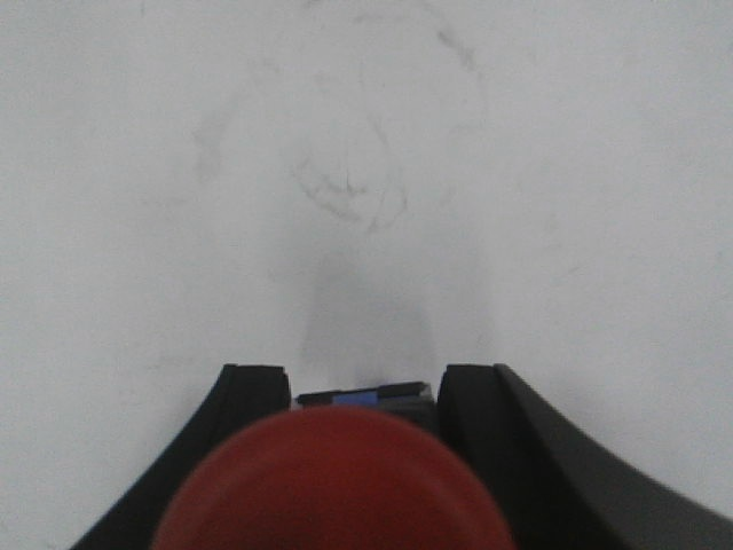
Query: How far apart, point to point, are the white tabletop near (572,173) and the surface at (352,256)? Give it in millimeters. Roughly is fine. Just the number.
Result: 64
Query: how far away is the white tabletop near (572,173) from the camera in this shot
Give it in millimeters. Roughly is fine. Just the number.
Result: 155
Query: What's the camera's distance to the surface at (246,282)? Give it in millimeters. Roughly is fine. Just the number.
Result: 150
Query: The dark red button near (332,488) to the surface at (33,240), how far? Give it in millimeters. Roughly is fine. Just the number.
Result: 122
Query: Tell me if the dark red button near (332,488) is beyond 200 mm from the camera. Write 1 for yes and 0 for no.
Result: 0
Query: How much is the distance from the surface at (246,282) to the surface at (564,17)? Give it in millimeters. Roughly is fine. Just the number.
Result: 114
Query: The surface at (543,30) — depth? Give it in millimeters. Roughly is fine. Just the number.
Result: 158
